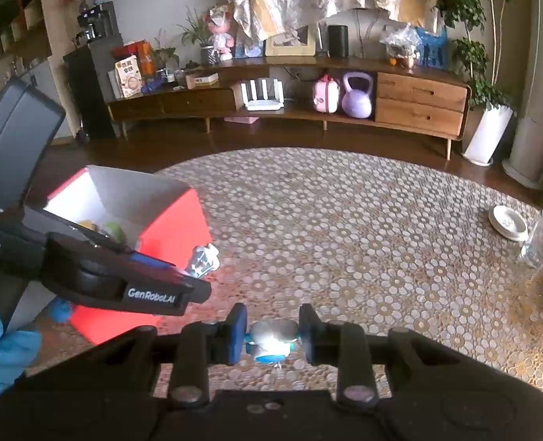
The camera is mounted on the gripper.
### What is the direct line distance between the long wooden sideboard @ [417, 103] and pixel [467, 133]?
35.0 centimeters or so.

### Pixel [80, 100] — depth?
The camera is 204.2 centimeters from pixel [80, 100].

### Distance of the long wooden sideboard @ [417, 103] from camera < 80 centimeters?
Nope

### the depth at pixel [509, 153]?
The depth is 137.3 centimeters.

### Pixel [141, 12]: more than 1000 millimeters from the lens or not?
Yep

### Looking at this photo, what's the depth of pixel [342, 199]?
About 46.4 centimeters.

